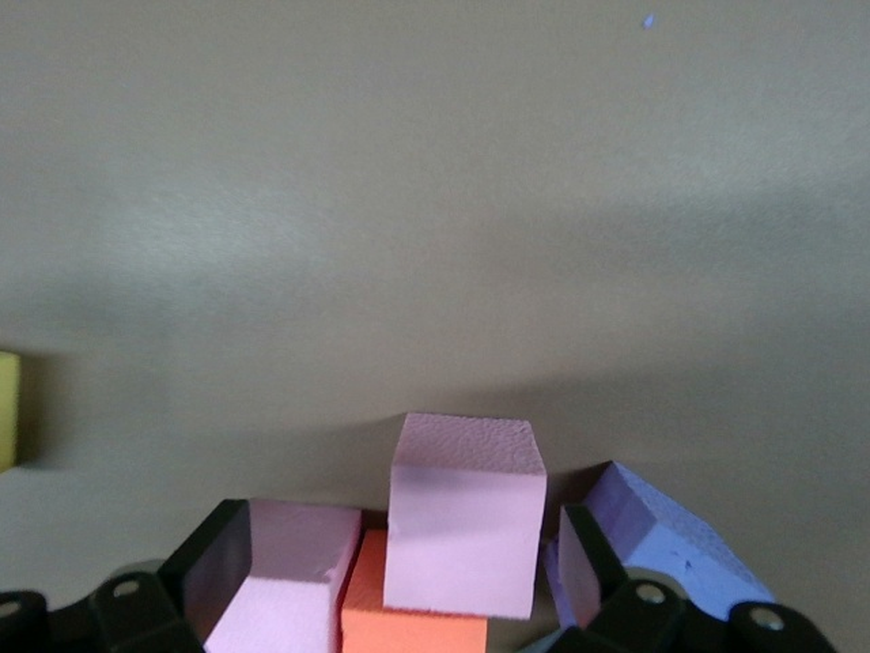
Operator: What's the lateral misalignment of the purple block seen at (654,533) relative to the jaws?
Robot: Right by 9.3 centimetres
Operator: aim check on the pale pink block seen at (282,611), tolerance 3 centimetres
Reply YES or NO.
Robot: NO
Operator: quick one: wrist camera frame, up or down for the fingers to point at the yellow block seen at (10,363)
Robot: Up
Operator: is the yellow block seen at (10,363) left of the jaws
Reply YES or NO.
Robot: YES
Operator: How far should the end effector advance along its axis to be level with the purple block seen at (654,533)?
Robot: 3.6 centimetres
Operator: how far up or down should you move the gripper, in its own frame, to line up on the purple block seen at (654,533)?
Robot: Down by 1.9 centimetres
